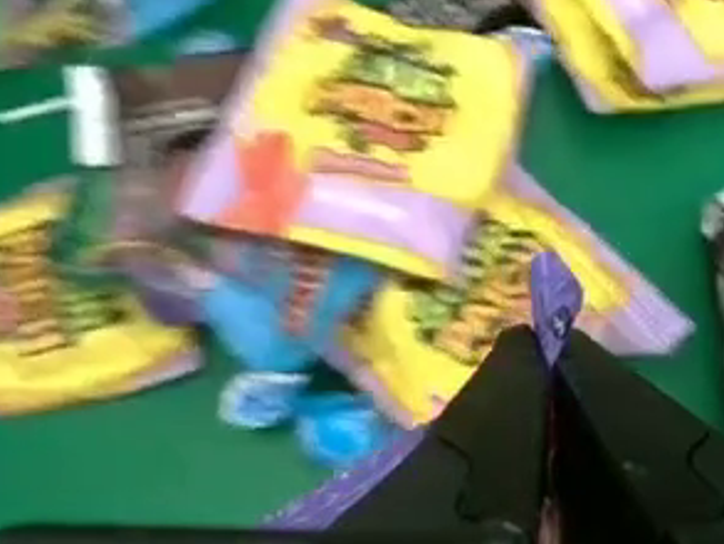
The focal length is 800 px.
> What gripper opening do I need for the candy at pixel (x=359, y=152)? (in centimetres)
roughly 7.5 centimetres
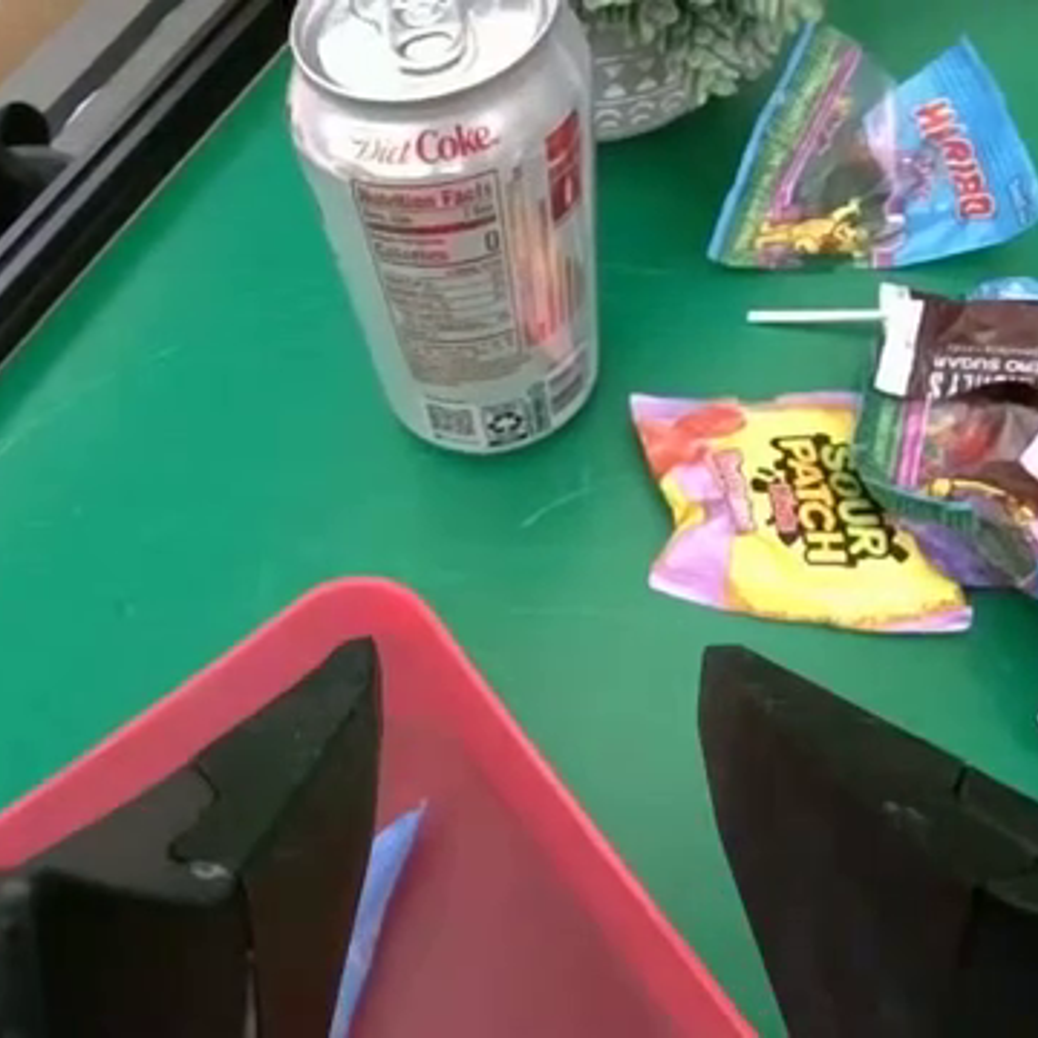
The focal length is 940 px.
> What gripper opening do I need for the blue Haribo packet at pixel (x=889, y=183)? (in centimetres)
roughly 8.0 centimetres
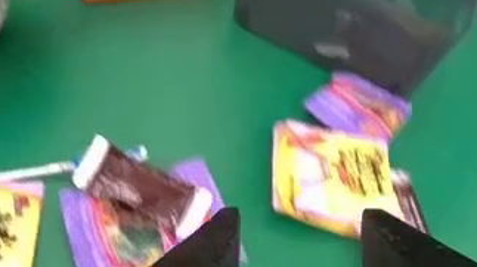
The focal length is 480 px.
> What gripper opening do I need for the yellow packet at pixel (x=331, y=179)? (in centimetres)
roughly 8.6 centimetres
